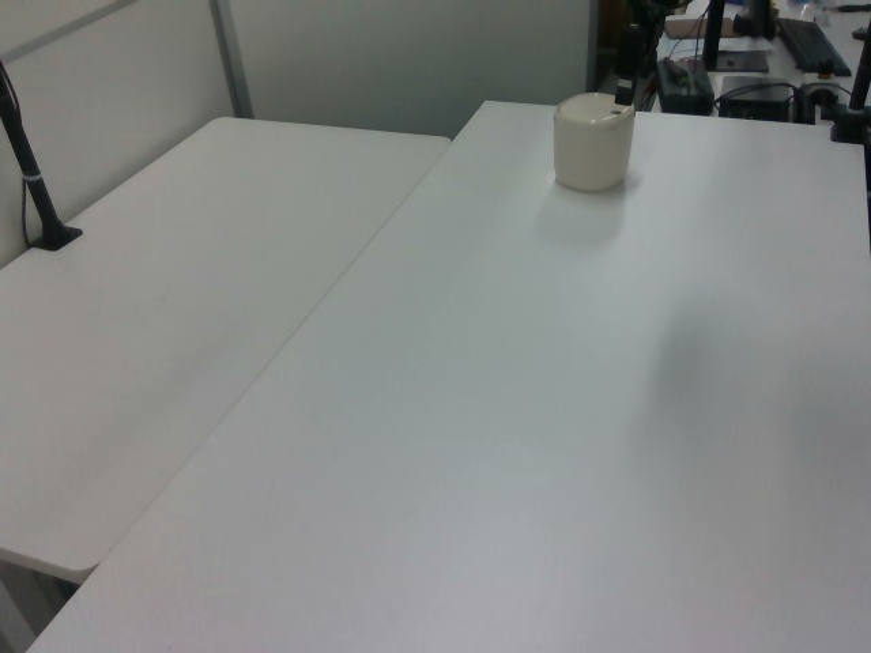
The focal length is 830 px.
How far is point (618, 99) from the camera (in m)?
1.02
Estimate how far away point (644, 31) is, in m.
0.95
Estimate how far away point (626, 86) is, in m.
1.00
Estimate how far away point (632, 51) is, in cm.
96.0
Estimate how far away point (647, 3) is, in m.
0.95
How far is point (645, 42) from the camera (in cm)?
99.0
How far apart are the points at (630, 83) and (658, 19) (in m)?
0.09
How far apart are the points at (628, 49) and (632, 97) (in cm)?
7.0
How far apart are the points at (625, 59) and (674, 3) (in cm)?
8.0
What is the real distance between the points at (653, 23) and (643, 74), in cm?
10.6
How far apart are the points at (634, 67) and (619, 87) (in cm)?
4.2
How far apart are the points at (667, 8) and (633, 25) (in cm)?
4.3
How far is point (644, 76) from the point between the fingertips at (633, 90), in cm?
4.4
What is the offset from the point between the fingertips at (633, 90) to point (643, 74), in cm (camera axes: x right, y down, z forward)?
1.9, -2.9, 2.7
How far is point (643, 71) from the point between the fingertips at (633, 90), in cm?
4.4
